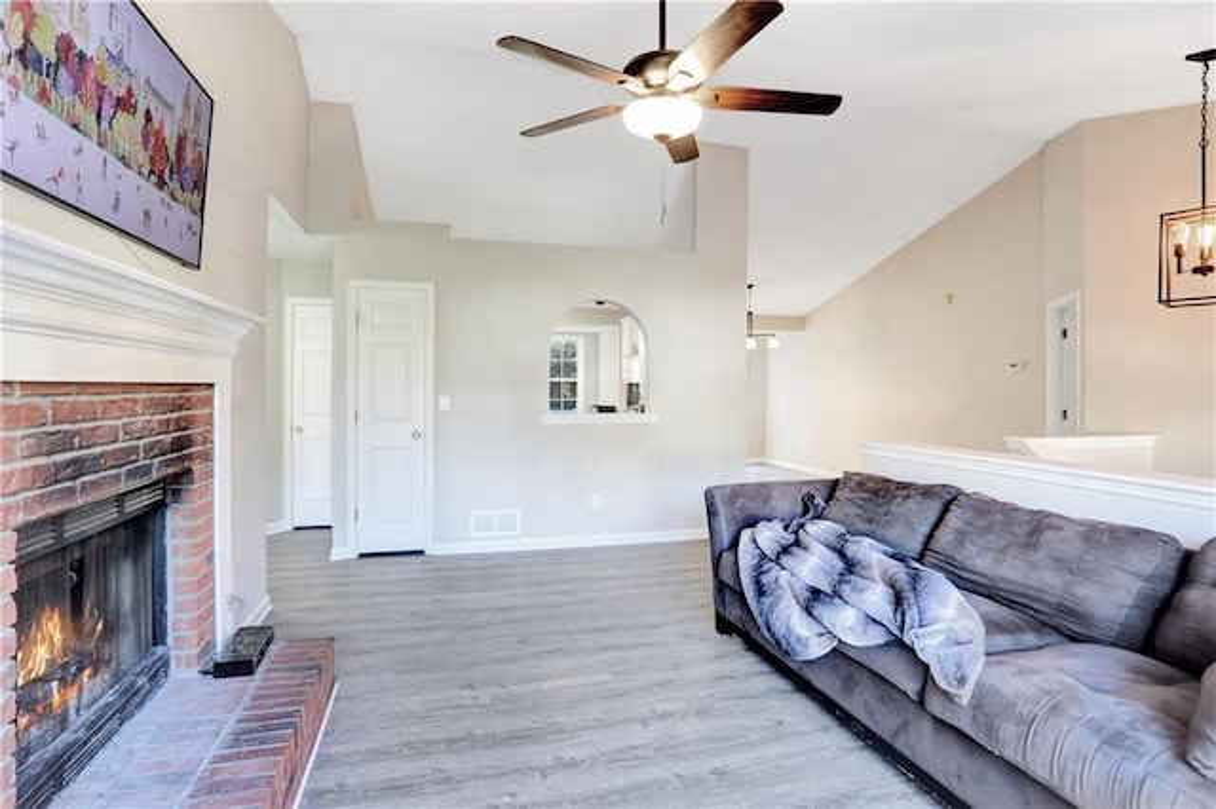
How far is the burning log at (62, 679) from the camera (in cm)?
154.2
